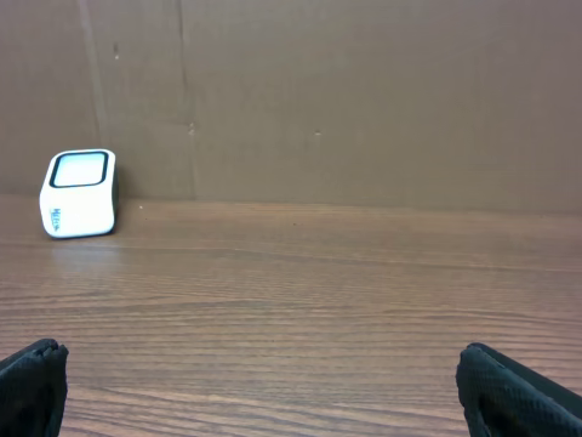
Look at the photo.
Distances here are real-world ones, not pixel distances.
direct distance the point at (378, 331)–the point at (193, 91) ... 41 cm
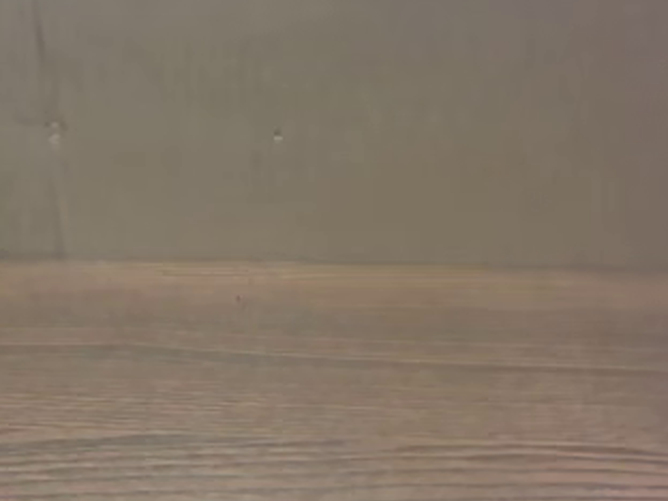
direct distance the point at (553, 257)–the point at (105, 187) ... 40 cm
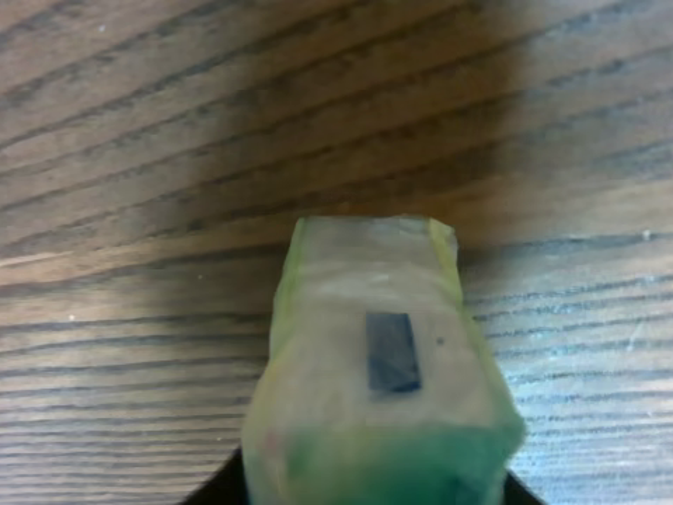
direct distance the point at (663, 458)–the point at (170, 181) ... 12 cm
